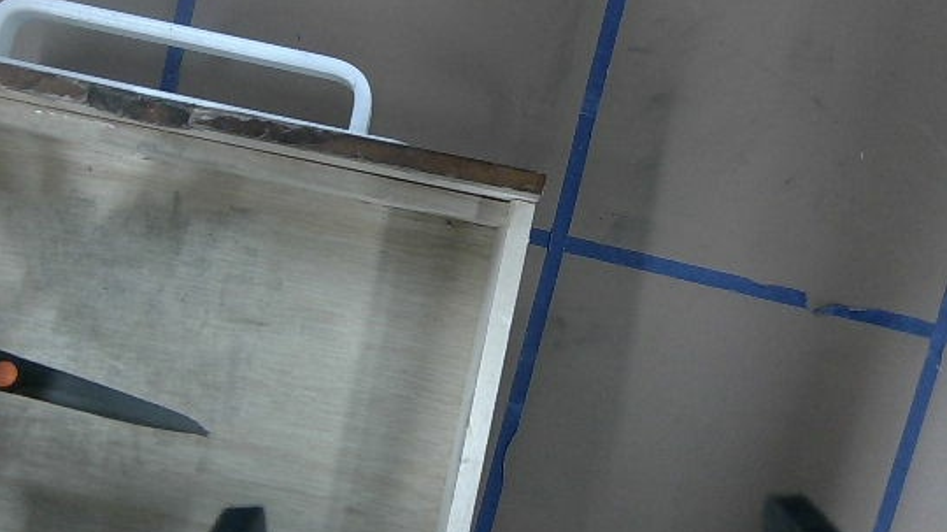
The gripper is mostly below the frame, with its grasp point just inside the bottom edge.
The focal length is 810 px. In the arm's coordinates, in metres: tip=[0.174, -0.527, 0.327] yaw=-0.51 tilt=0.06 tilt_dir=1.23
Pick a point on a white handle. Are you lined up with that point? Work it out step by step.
White handle: pixel (11, 13)
Spot straight below the gripper: (484, 345)
Error right in the image ≈ -0.202 m
Error up in the image ≈ 0.144 m
Image right, in the arm's axes = (cos(yaw), sin(yaw)) = (cos(-0.51), sin(-0.51)) = (0.873, -0.488)
Image up, in the arm's axes = (-sin(yaw), cos(yaw)) = (0.488, 0.873)
Move = error right × image right + error up × image up = -0.202 × (0.873, -0.488) + 0.144 × (0.488, 0.873) = (-0.106, 0.224) m
Target = tip + move = (0.174, -0.527) + (-0.106, 0.224) = (0.068, -0.303) m
Length of the move = √((-0.106)² + 0.224²) = 0.248 m
Lined up (within 0.02 m)? 0.248 ≥ 0.02, so no
